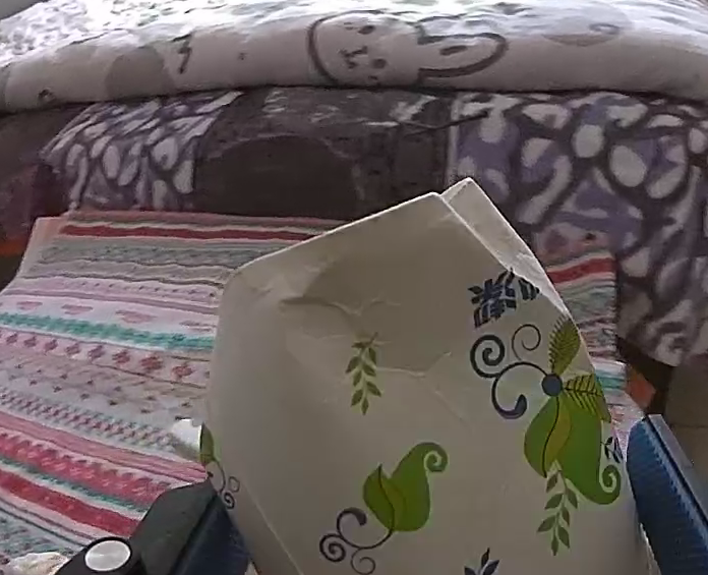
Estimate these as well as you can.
<question>The crumpled paper cup at (x=436, y=475) and the surface at (x=105, y=125): which is further from the camera?</question>
<answer>The surface at (x=105, y=125)</answer>
<question>I'd like the distance from the camera to the surface at (x=193, y=240).</question>
<answer>Approx. 59.8 centimeters</answer>
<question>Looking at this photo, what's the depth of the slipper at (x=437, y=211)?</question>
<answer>I can't answer that: there isn't a slipper in the photo.</answer>
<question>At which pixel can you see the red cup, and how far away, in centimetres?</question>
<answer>I don't see the red cup anywhere in the frame.</answer>
